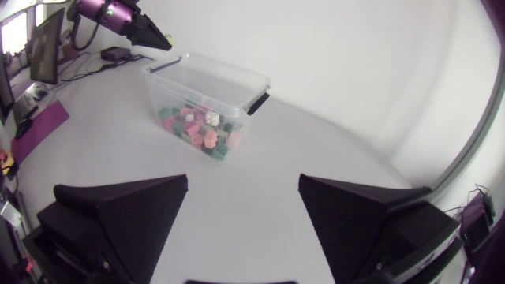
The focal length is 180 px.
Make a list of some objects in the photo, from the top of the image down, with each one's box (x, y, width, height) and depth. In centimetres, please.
1. black power adapter: [101, 47, 31, 16], 75.6 cm
2. clear plastic box: [140, 53, 131, 107], 30.3 cm
3. green toy block: [158, 107, 16, 14], 41.8 cm
4. pink toy block: [163, 117, 12, 16], 44.5 cm
5. pink toy block: [184, 121, 16, 15], 39.6 cm
6. green toy block: [172, 121, 13, 16], 42.8 cm
7. pink toy block: [204, 130, 14, 18], 38.9 cm
8. pink toy block: [226, 131, 15, 17], 41.2 cm
9. pink toy block: [191, 133, 13, 15], 42.1 cm
10. green toy block: [212, 144, 16, 17], 41.3 cm

